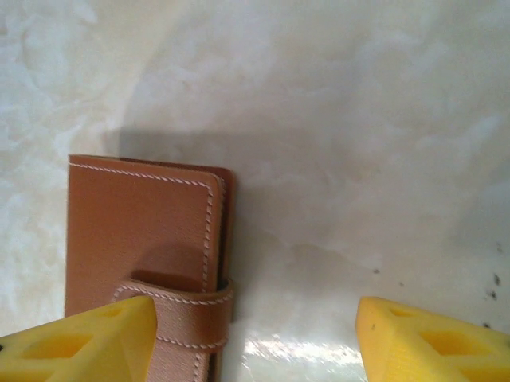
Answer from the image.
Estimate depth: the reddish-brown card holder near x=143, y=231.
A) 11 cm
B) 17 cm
A) 11 cm
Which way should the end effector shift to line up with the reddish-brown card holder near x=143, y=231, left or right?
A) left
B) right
A) left
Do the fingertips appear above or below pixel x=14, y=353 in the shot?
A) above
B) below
A) above
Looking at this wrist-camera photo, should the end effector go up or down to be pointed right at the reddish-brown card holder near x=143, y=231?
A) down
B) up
B) up
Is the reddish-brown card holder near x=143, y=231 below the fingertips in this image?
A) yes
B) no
B) no
